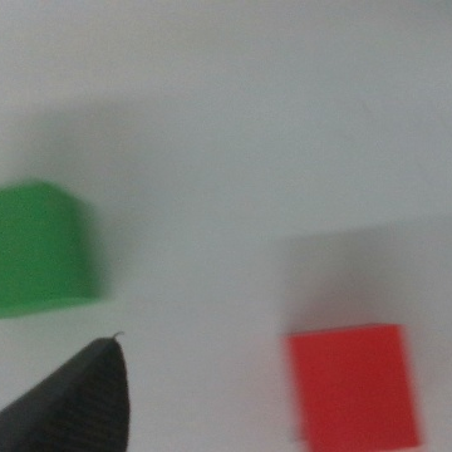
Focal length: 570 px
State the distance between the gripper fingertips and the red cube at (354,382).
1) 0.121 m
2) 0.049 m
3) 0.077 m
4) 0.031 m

1

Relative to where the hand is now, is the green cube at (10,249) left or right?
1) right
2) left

2

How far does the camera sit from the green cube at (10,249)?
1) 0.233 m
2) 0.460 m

1

